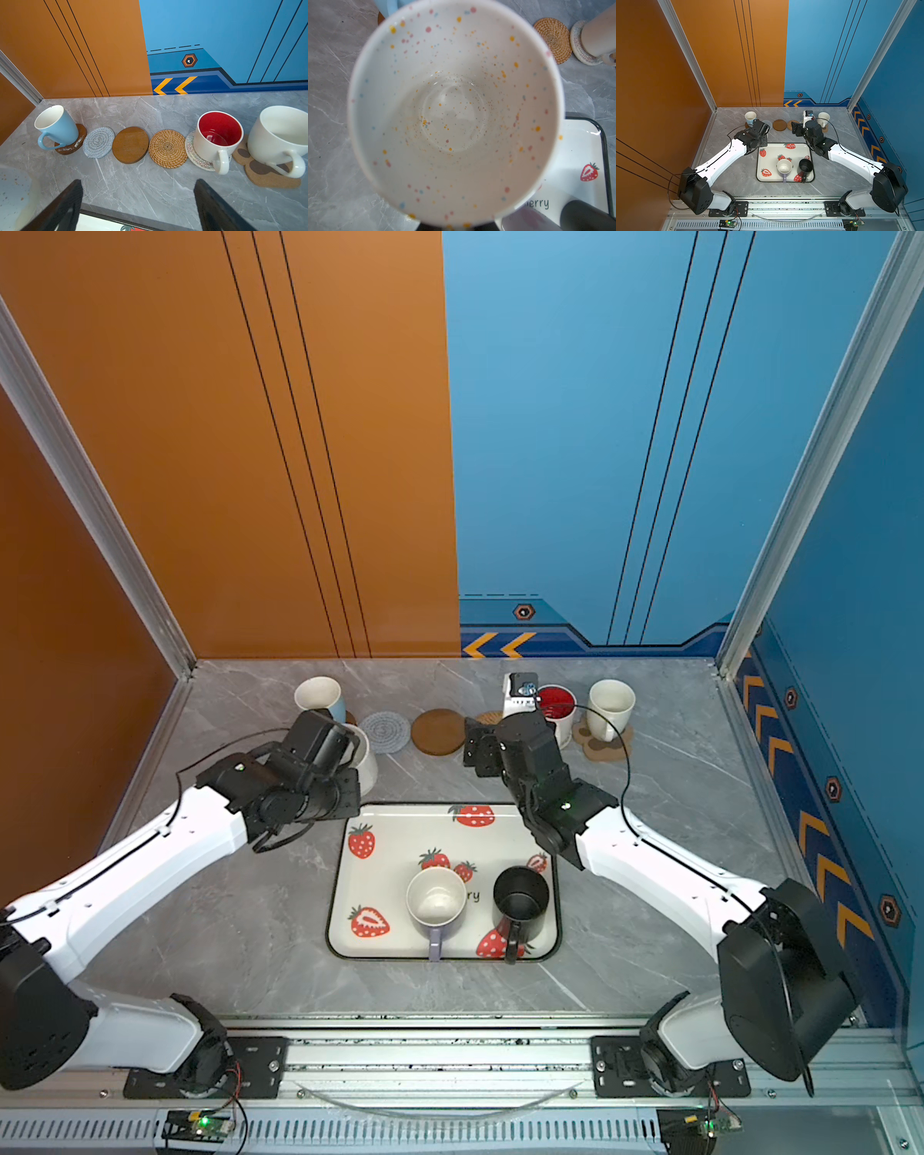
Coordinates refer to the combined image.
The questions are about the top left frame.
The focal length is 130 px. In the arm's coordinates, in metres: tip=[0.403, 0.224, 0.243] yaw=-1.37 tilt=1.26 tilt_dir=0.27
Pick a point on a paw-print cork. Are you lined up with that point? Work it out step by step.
Paw-print cork: pixel (268, 175)
Going straight down, the gripper lands at: (164, 225)
Offset right in the image ≈ 0.224 m
Offset up in the image ≈ 0.067 m
Image right, in the arm's axes = (cos(yaw), sin(yaw)) = (cos(-1.37), sin(-1.37)) = (0.199, -0.980)
Image up, in the arm's axes = (-sin(yaw), cos(yaw)) = (0.980, 0.199)
Move = offset right · image right + offset up · image up = 0.224 · (0.199, -0.980) + 0.067 · (0.980, 0.199) = (0.110, -0.206) m
Target = tip + move = (0.403, 0.224) + (0.110, -0.206) = (0.513, 0.018) m
Distance to move = √(0.110² + (-0.206)²) = 0.234 m
Lined up (within 0.02 m)? 0.234 ≥ 0.02, so no
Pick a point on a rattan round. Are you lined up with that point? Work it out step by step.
Rattan round: pixel (168, 148)
Going straight down, the gripper lands at: (164, 225)
Offset right in the image ≈ 0.031 m
Offset up in the image ≈ 0.150 m
Image right, in the arm's axes = (cos(yaw), sin(yaw)) = (cos(-1.37), sin(-1.37)) = (0.199, -0.980)
Image up, in the arm's axes = (-sin(yaw), cos(yaw)) = (0.980, 0.199)
Move = offset right · image right + offset up · image up = 0.031 · (0.199, -0.980) + 0.150 · (0.980, 0.199) = (0.153, -0.001) m
Target = tip + move = (0.403, 0.224) + (0.153, -0.001) = (0.556, 0.223) m
Distance to move = √(0.153² + (-0.001)²) = 0.153 m
Lined up (within 0.02 m)? 0.153 ≥ 0.02, so no
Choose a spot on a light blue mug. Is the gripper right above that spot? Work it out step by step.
Light blue mug: pixel (57, 124)
Going straight down, the gripper lands at: (164, 225)
Offset right in the image ≈ -0.249 m
Offset up in the image ≈ 0.194 m
Image right, in the arm's axes = (cos(yaw), sin(yaw)) = (cos(-1.37), sin(-1.37)) = (0.199, -0.980)
Image up, in the arm's axes = (-sin(yaw), cos(yaw)) = (0.980, 0.199)
Move = offset right · image right + offset up · image up = -0.249 · (0.199, -0.980) + 0.194 · (0.980, 0.199) = (0.141, 0.283) m
Target = tip + move = (0.403, 0.224) + (0.141, 0.283) = (0.544, 0.507) m
Distance to move = √(0.141² + 0.283²) = 0.316 m
Lined up (within 0.02 m)? 0.316 ≥ 0.02, so no
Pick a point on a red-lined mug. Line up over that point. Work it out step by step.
Red-lined mug: pixel (219, 138)
Going straight down, the gripper lands at: (164, 225)
Offset right in the image ≈ 0.161 m
Offset up in the image ≈ 0.154 m
Image right, in the arm's axes = (cos(yaw), sin(yaw)) = (cos(-1.37), sin(-1.37)) = (0.199, -0.980)
Image up, in the arm's axes = (-sin(yaw), cos(yaw)) = (0.980, 0.199)
Move = offset right · image right + offset up · image up = 0.161 · (0.199, -0.980) + 0.154 · (0.980, 0.199) = (0.183, -0.127) m
Target = tip + move = (0.403, 0.224) + (0.183, -0.127) = (0.586, 0.097) m
Distance to move = √(0.183² + (-0.127)²) = 0.223 m
Already lined up (within 0.02 m)? 0.223 ≥ 0.02, so no
